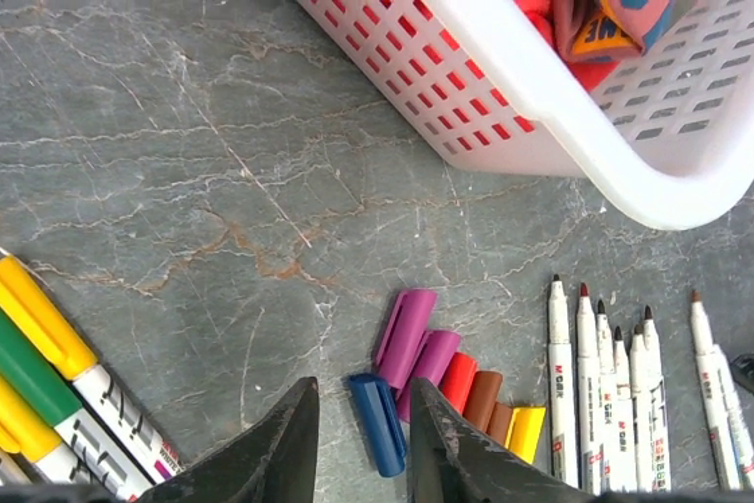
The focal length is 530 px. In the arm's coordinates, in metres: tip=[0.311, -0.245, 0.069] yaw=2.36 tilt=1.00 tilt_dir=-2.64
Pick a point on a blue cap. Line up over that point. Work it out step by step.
Blue cap: pixel (370, 390)
Where the gripper would land: (305, 380)
Offset right in the image ~ 0.022 m
Offset up in the image ~ -0.004 m
Image right, in the arm's axes = (cos(yaw), sin(yaw)) = (cos(2.36), sin(2.36)) = (-0.710, 0.704)
Image up, in the arm's axes = (-sin(yaw), cos(yaw)) = (-0.704, -0.710)
Move = offset right * image right + offset up * image up = 0.022 * (-0.710, 0.704) + (-0.004) * (-0.704, -0.710) = (-0.013, 0.018) m
Goal = tip + move = (0.311, -0.245) + (-0.013, 0.018) = (0.298, -0.227) m
Distance to move = sqrt((-0.013)**2 + 0.018**2) = 0.022 m
Lined up already (within 0.02 m)? 0.022 >= 0.02, so no
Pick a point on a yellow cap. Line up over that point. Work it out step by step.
Yellow cap: pixel (6, 281)
Where the gripper would land: (305, 380)
Offset right in the image ~ -0.095 m
Offset up in the image ~ 0.032 m
Image right, in the arm's axes = (cos(yaw), sin(yaw)) = (cos(2.36), sin(2.36)) = (-0.710, 0.704)
Image up, in the arm's axes = (-sin(yaw), cos(yaw)) = (-0.704, -0.710)
Move = offset right * image right + offset up * image up = -0.095 * (-0.710, 0.704) + 0.032 * (-0.704, -0.710) = (0.045, -0.090) m
Goal = tip + move = (0.311, -0.245) + (0.045, -0.090) = (0.356, -0.335) m
Distance to move = sqrt(0.045**2 + (-0.090)**2) = 0.101 m
Lined up already (within 0.02 m)? 0.101 >= 0.02, so no
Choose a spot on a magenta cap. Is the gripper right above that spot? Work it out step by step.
Magenta cap: pixel (414, 303)
Where the gripper would land: (305, 380)
Offset right in the image ~ 0.041 m
Offset up in the image ~ 0.030 m
Image right, in the arm's axes = (cos(yaw), sin(yaw)) = (cos(2.36), sin(2.36)) = (-0.710, 0.704)
Image up, in the arm's axes = (-sin(yaw), cos(yaw)) = (-0.704, -0.710)
Move = offset right * image right + offset up * image up = 0.041 * (-0.710, 0.704) + 0.030 * (-0.704, -0.710) = (-0.050, 0.008) m
Goal = tip + move = (0.311, -0.245) + (-0.050, 0.008) = (0.261, -0.237) m
Distance to move = sqrt((-0.050)**2 + 0.008**2) = 0.051 m
Lined up (within 0.02 m)? 0.051 >= 0.02, so no
